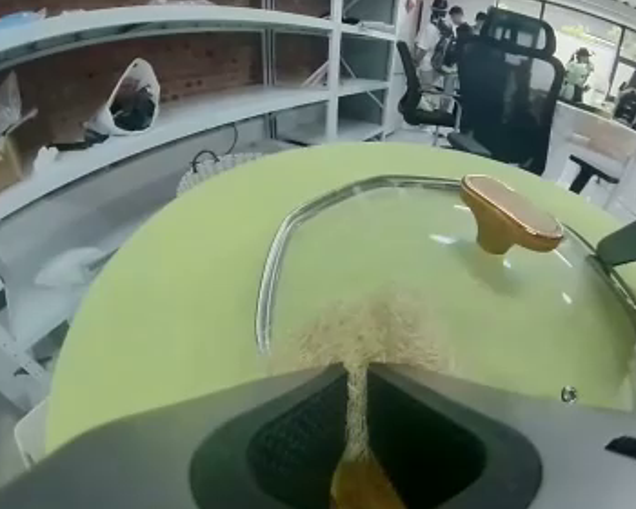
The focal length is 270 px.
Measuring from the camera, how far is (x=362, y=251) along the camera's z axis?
0.707ft

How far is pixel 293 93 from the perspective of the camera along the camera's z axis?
1491mm

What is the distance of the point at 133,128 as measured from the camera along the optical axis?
34.31 inches

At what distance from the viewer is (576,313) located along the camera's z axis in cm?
15.8

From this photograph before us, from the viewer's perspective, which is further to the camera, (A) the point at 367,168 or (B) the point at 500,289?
(A) the point at 367,168

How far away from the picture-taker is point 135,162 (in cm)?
140.6

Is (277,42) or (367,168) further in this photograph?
(277,42)

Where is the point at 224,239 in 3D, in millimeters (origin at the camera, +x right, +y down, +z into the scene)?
(-78, -12, 226)

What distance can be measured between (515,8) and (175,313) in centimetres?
645.4

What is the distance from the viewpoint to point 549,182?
32.9 centimetres

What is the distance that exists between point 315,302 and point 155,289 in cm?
11.4

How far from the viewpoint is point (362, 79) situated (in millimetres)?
2350

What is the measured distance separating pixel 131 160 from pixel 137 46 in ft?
2.065

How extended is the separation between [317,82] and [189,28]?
0.881m

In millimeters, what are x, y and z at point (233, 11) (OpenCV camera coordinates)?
(-371, -962, 859)

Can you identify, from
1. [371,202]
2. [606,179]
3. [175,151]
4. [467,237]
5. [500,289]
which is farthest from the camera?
[175,151]

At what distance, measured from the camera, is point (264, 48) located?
1.698 meters

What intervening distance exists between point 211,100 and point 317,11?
1547mm

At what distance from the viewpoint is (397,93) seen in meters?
2.456

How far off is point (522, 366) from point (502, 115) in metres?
1.191

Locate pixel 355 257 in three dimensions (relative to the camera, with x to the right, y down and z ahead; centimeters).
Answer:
(2.9, 0.2, 21.1)

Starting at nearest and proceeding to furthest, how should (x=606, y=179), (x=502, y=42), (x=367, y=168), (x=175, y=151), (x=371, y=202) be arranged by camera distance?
(x=371, y=202)
(x=367, y=168)
(x=606, y=179)
(x=502, y=42)
(x=175, y=151)

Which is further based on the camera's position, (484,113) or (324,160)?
(484,113)
